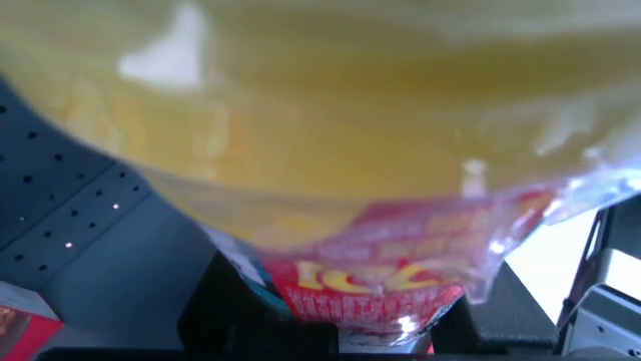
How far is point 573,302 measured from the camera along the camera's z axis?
0.354m

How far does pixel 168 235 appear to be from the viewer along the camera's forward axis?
28.4 centimetres

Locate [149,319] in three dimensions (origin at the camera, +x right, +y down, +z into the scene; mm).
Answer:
(-130, 103, 250)

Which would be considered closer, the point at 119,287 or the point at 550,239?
the point at 119,287

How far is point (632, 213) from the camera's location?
0.376 metres

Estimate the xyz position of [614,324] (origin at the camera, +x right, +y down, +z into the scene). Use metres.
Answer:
(0.302, 0.142, 0.332)

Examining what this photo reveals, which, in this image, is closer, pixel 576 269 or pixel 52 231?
pixel 52 231

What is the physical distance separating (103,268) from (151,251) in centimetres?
4.0

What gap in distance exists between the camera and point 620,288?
0.335 metres

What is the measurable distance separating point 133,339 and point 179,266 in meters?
0.060

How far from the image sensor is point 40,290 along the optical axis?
10.22 inches

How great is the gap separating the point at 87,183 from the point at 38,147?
4.3cm

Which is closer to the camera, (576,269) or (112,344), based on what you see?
(112,344)

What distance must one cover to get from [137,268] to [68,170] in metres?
0.092

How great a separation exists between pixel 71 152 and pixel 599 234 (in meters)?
0.529

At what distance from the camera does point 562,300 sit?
1.198 ft

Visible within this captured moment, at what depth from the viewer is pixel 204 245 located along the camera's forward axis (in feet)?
0.920

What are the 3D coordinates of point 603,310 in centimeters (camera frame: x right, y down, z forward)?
(29.6, 13.0, 33.8)

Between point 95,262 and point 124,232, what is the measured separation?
0.104ft

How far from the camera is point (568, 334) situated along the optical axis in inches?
13.04

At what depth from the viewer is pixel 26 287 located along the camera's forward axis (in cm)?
25.3
